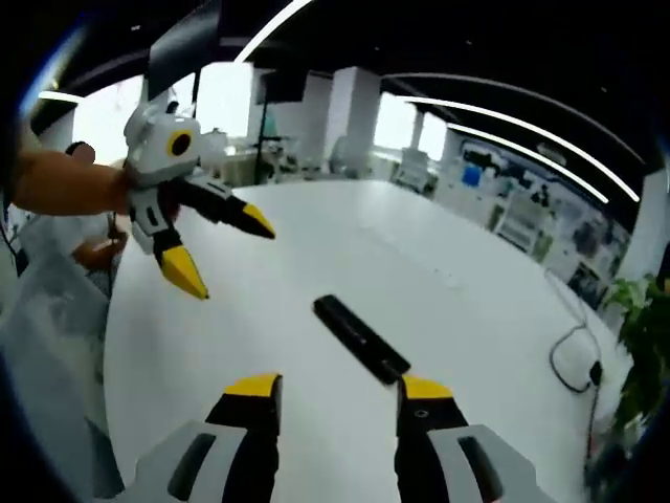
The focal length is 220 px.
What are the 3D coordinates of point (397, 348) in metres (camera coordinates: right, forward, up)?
(0.080, 0.268, -0.105)

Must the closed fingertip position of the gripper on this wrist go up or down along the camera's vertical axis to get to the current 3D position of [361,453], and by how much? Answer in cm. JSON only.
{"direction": "down", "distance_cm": 11.9}

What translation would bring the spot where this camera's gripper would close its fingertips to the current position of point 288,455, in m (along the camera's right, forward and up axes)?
(-0.054, 0.016, -0.115)

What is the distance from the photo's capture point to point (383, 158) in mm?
3113

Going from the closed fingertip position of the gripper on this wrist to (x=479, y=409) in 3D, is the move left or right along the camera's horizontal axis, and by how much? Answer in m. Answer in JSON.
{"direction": "right", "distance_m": 0.169}

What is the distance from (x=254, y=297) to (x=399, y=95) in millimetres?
5421

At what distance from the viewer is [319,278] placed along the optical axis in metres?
0.37

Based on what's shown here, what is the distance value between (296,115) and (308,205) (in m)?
3.84

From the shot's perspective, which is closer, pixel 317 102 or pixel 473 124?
pixel 317 102

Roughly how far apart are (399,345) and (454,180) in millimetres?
2974

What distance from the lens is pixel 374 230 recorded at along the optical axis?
1.858 feet

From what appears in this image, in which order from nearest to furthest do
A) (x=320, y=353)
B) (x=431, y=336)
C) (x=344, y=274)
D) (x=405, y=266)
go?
1. (x=320, y=353)
2. (x=431, y=336)
3. (x=344, y=274)
4. (x=405, y=266)

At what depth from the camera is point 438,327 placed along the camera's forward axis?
308 mm

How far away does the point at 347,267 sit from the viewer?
0.40 m

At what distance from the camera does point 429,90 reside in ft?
10.99

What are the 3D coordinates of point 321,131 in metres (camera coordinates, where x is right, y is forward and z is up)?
(-0.281, 3.812, 2.711)

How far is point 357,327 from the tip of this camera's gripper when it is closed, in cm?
14.7

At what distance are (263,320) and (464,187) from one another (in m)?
2.93

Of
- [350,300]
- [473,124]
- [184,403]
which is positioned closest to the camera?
[184,403]

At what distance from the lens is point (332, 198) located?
741 mm

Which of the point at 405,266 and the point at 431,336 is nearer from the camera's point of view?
the point at 431,336

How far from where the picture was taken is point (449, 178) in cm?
253.1

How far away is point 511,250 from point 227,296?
94.4 centimetres

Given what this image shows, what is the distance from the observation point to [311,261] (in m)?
0.40

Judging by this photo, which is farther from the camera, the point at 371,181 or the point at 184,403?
the point at 371,181

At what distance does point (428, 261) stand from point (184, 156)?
48.9 centimetres

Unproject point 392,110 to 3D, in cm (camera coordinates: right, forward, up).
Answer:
(122.3, 384.3, 343.3)
